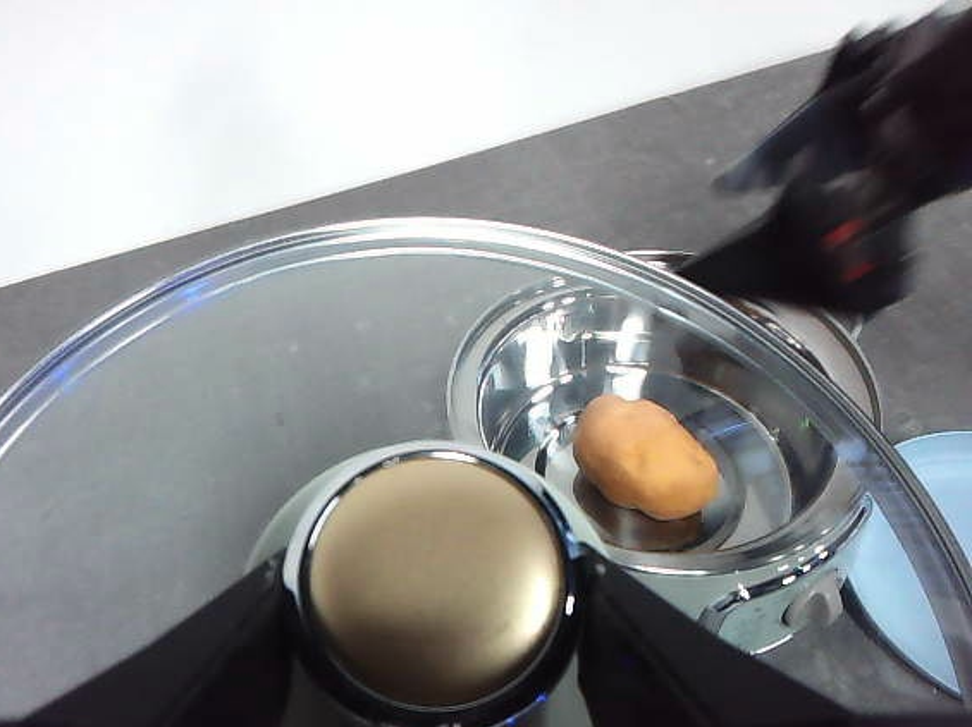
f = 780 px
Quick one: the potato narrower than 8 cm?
Yes.

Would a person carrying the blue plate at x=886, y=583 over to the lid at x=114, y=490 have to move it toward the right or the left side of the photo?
Left.

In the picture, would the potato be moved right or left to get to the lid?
Left.

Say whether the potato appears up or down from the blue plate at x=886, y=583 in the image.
Up.

